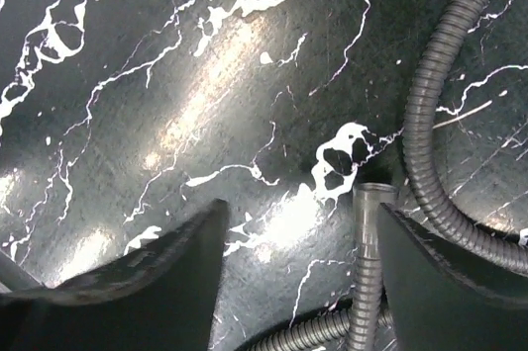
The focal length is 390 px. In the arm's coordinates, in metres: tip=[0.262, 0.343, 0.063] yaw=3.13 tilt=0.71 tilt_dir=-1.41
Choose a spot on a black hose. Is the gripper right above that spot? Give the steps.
Black hose: pixel (420, 115)
Going straight down, the gripper lands at: (316, 179)
Offset right in the picture ≈ 0.049 m
Offset up in the picture ≈ 0.035 m
Picture right, in the arm's axes = (cos(yaw), sin(yaw)) = (cos(3.13), sin(3.13)) = (-1.000, 0.012)
Picture up, in the arm's axes = (-sin(yaw), cos(yaw)) = (-0.012, -1.000)
Move = offset right × picture right + offset up × picture up = 0.049 × (-1.000, 0.012) + 0.035 × (-0.012, -1.000) = (-0.049, -0.034) m
New position = tip + move = (0.262, 0.343) + (-0.049, -0.034) = (0.213, 0.309) m
Distance to move = √((-0.049)² + (-0.034)²) = 0.060 m
Lined up (within 0.02 m)? 0.060 ≥ 0.02, so no
